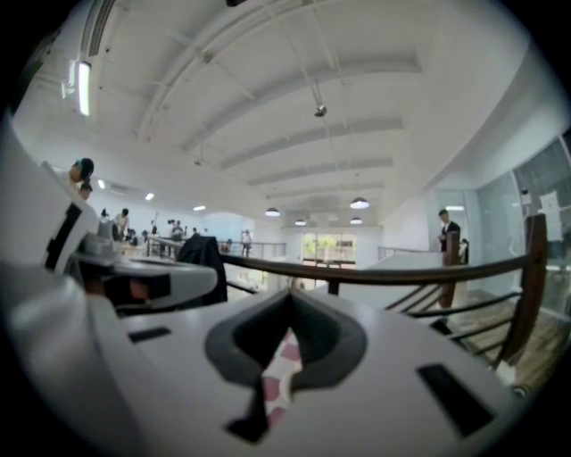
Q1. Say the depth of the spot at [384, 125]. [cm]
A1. 206.1 cm

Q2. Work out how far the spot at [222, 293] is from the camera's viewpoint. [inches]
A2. 27.5 in

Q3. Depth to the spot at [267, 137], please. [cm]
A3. 297.6 cm

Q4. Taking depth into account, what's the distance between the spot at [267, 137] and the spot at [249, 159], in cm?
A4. 91.2 cm

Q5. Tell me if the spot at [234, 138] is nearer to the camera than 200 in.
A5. yes

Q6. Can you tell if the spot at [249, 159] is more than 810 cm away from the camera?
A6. no

